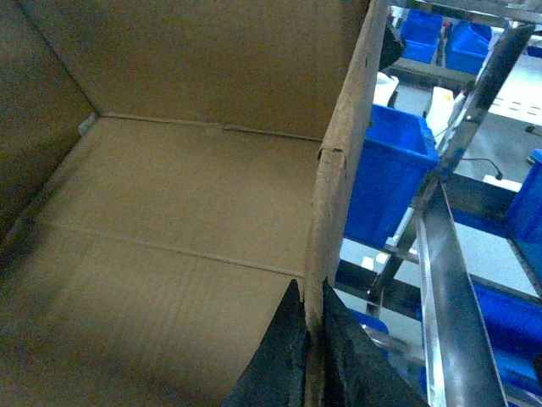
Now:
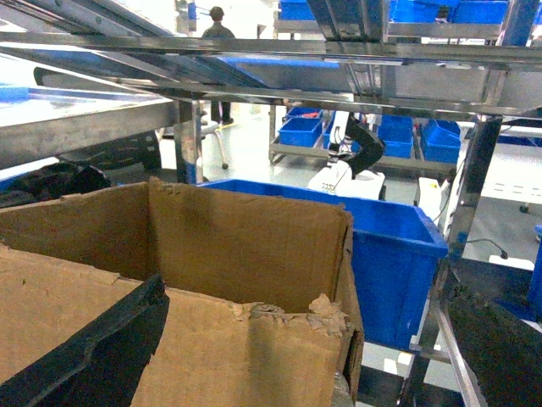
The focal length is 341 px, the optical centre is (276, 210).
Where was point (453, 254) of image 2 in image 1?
[446, 169]
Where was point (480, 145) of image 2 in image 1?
[503, 55]
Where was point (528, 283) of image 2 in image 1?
[510, 203]
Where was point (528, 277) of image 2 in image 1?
[511, 198]
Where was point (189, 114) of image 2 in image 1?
out of view
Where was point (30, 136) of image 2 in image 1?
out of view
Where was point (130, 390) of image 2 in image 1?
on the gripper
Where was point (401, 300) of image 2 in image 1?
[385, 205]
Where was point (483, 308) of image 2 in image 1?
on the gripper
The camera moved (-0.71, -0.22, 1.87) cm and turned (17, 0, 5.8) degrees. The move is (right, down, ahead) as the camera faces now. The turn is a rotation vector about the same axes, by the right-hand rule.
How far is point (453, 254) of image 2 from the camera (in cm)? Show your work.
Same point in image 1: (446, 169)
Lens distortion: small
With the camera's turn undone = (446, 169) rotated by (-17, 0, -5.8) degrees = (446, 254)
Disparity in x = 446 - 453 = -7 px, too small to triangulate
Depth ≈ 75.8 cm
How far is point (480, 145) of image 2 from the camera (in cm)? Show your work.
Same point in image 1: (503, 55)
Lens distortion: small
With the camera's turn undone = (503, 55) rotated by (-17, 0, -5.8) degrees = (472, 146)
Disparity in x = 472 - 480 = -8 px, too small to triangulate
Depth ≈ 68.2 cm
